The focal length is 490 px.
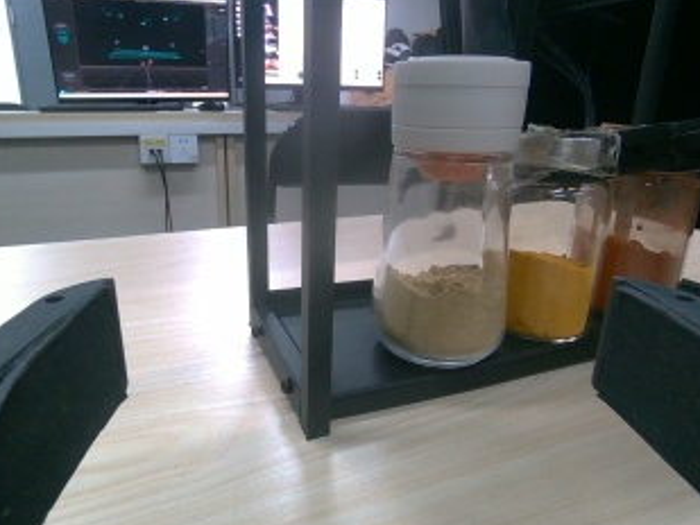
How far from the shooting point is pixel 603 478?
8.41 inches

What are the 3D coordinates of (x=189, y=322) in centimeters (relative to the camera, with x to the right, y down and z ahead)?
(-11.7, 4.4, 34.9)

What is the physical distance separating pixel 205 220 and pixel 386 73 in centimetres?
102.9

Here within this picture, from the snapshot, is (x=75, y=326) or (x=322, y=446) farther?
(x=322, y=446)

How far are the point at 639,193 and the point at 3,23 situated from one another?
419.1 cm

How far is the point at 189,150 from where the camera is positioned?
5.183ft

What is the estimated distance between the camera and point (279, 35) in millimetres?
1886

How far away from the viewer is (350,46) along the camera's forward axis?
2003 mm

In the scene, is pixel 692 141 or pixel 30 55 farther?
pixel 30 55

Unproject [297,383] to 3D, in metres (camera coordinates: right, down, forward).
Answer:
(-0.026, 0.060, 0.243)

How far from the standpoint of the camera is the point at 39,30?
3047 millimetres

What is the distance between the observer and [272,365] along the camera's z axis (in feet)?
0.941

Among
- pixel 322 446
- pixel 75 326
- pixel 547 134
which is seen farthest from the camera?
pixel 547 134

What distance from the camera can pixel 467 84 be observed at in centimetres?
21.6

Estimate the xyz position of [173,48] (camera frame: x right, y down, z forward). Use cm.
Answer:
(-66.4, -80.3, 179.5)

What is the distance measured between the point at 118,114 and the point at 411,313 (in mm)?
1480

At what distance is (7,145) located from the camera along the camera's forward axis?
4.402 ft

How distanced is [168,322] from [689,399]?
32.7 cm

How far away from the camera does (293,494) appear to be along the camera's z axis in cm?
19.5

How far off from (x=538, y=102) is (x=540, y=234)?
1593 millimetres

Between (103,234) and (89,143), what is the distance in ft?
0.945

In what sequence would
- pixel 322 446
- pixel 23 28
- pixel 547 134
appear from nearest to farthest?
pixel 322 446 < pixel 547 134 < pixel 23 28

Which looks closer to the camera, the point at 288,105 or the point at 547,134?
the point at 547,134
